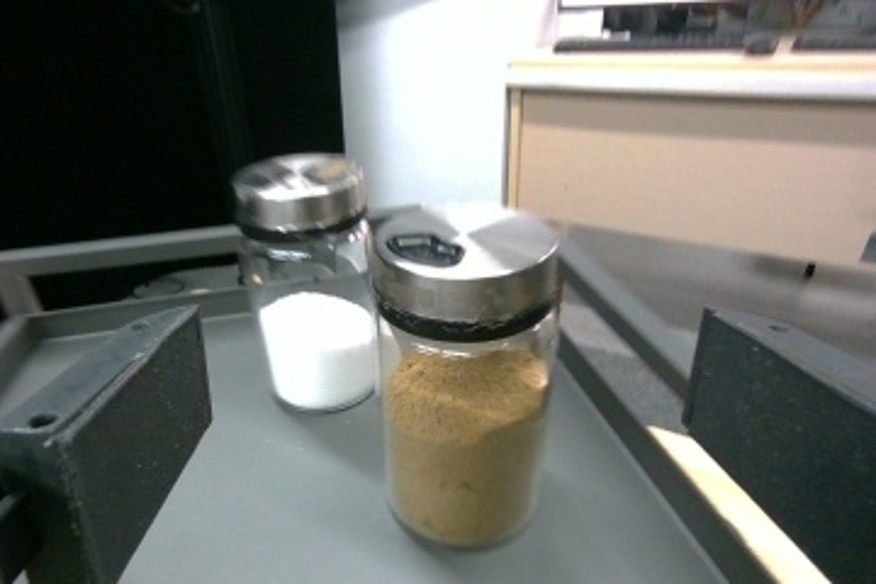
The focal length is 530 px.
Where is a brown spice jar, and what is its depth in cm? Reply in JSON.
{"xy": [465, 402], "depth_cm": 16.3}
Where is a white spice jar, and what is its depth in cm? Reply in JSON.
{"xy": [300, 191], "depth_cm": 21.4}
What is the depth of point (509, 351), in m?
0.158
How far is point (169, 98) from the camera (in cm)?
133.5
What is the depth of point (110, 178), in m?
1.236
